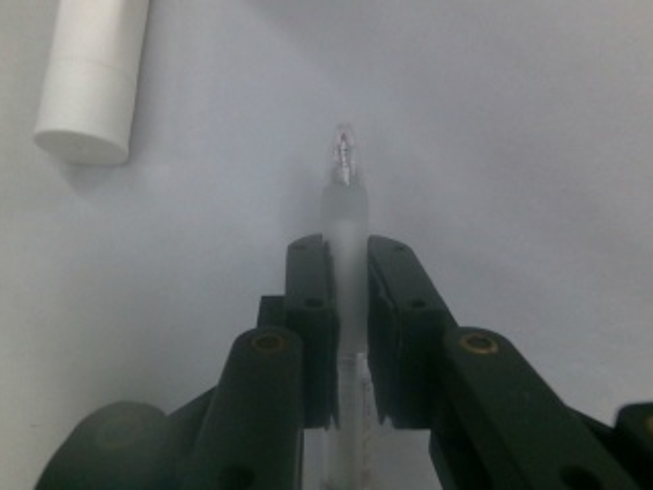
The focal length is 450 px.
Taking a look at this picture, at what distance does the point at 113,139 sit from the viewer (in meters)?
0.117

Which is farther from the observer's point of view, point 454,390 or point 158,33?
point 158,33

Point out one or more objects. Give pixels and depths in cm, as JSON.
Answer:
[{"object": "thin translucent pen", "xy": [343, 201], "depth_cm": 10.7}, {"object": "table", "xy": [535, 154], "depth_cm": 14.1}]

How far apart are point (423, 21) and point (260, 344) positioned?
0.125 m

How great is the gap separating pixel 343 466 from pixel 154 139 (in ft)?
0.352

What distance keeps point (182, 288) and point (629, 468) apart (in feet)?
0.358

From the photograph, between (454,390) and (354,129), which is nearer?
(454,390)

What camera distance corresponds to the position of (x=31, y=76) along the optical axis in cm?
13.8

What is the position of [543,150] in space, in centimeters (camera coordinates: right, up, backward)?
(6.8, 3.0, -14.1)

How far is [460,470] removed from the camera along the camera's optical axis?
0.065m

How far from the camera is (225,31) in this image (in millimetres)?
143

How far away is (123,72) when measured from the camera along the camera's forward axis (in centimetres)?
12.2

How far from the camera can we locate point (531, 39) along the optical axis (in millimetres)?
147

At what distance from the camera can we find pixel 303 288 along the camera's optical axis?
0.082m

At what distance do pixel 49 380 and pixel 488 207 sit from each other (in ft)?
0.455

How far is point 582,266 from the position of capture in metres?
0.135

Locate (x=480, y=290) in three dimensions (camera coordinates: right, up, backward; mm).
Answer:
(45, -13, -132)

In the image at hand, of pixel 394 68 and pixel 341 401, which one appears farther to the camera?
pixel 394 68
